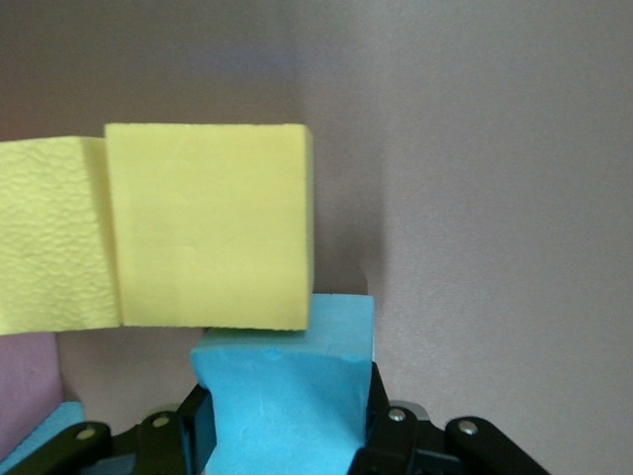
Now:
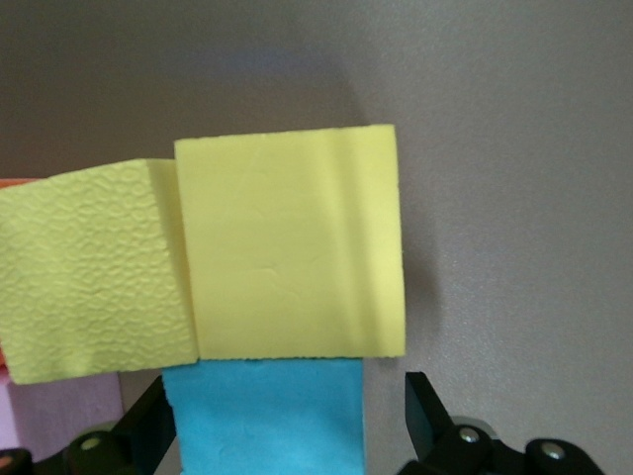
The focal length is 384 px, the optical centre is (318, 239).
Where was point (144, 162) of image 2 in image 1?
[78, 140]
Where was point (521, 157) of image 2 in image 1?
[442, 163]
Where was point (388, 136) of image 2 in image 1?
[299, 134]
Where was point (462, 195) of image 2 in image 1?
[387, 193]
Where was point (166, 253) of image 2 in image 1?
[95, 225]
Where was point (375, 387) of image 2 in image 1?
hidden
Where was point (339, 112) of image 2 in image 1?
[280, 107]
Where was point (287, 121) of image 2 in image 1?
[231, 111]
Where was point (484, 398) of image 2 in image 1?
[397, 378]
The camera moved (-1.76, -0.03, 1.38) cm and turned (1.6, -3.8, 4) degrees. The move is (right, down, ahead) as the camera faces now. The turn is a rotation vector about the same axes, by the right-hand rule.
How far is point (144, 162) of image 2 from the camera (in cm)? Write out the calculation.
Match in image 1: (78, 140)
Lens distortion: small
Corrected for the turn = (78, 140) rotated by (-1.6, 3.8, -4) degrees = (108, 170)
Disparity in x = 108 - 144 = -36 px
Pixels from centre = 108 - 318 = -210 px
Depth = (focal length * move right - pixels from centre * move ahead) / disparity = (384 * (-1.76) - (-210) * 1.38) / (-36) = (-675.84 - (-289.8)) / (-36) = -386.04 / (-36) = 10.7 cm
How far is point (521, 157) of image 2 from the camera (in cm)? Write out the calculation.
Match in image 1: (442, 163)
Lens distortion: small
Corrected for the turn = (442, 163) rotated by (-1.6, 3.8, -4) degrees = (465, 163)
Disparity in x = 465 - 521 = -56 px
Pixels from centre = 465 - 318 = 147 px
Depth = (focal length * move right - pixels from centre * move ahead) / disparity = (384 * (-1.76) - 147 * 1.38) / (-56) = (-675.84 - 202.86) / (-56) = -878.7 / (-56) = 15.7 cm
